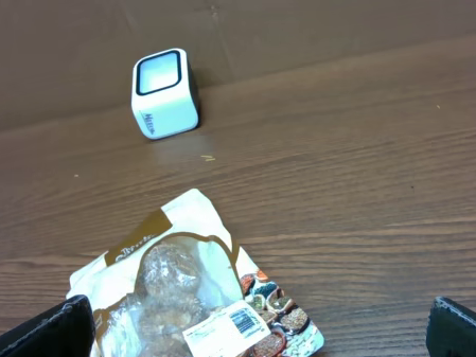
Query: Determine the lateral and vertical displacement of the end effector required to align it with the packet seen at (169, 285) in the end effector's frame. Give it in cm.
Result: 7.2 centimetres to the left, 11.1 centimetres down
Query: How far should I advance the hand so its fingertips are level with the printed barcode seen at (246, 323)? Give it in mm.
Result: 95 millimetres
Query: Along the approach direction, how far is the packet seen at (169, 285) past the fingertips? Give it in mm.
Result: 143 millimetres
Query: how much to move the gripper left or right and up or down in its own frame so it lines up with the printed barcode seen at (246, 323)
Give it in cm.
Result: 0.9 centimetres to the left, 10.2 centimetres down
